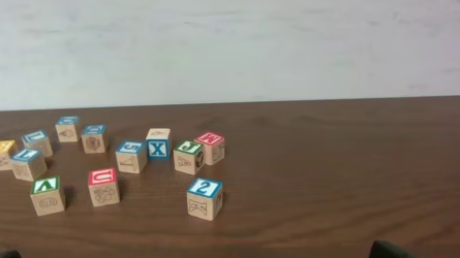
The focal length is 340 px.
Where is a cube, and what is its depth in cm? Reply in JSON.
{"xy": [205, 192], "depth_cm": 34.4}
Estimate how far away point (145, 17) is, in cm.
54.7
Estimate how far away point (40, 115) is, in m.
0.611
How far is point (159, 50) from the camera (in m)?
0.574
